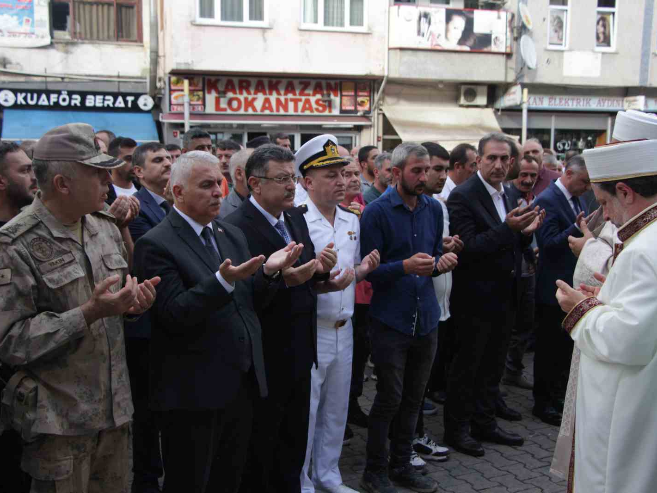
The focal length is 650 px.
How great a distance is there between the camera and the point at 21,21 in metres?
14.8

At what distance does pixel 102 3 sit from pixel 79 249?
47.8ft

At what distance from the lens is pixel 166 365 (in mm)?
3134

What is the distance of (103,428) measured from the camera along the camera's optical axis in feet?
9.39

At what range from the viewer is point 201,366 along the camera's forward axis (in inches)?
122

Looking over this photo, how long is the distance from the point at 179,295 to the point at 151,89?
46.8ft

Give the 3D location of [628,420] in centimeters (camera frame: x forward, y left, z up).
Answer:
(274, -126, -73)

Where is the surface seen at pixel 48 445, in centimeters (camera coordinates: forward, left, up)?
(277, 119, -85)

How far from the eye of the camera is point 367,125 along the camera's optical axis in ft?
56.3

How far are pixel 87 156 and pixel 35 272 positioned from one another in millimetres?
563

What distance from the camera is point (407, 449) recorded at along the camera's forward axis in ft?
14.8

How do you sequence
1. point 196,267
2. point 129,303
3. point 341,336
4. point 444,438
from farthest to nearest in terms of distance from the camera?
1. point 444,438
2. point 341,336
3. point 196,267
4. point 129,303

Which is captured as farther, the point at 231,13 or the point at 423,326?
the point at 231,13

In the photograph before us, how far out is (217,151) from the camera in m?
7.61

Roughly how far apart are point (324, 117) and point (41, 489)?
14809 millimetres

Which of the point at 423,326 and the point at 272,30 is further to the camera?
the point at 272,30

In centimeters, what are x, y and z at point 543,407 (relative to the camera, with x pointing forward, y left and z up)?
(572, -189, -142)

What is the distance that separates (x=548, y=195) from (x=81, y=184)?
13.9ft

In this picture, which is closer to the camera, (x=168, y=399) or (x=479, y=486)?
(x=168, y=399)

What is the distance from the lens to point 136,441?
418cm

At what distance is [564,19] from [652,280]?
17.8 meters

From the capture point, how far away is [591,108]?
18.8m

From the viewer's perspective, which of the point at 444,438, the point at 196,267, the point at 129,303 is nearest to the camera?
the point at 129,303
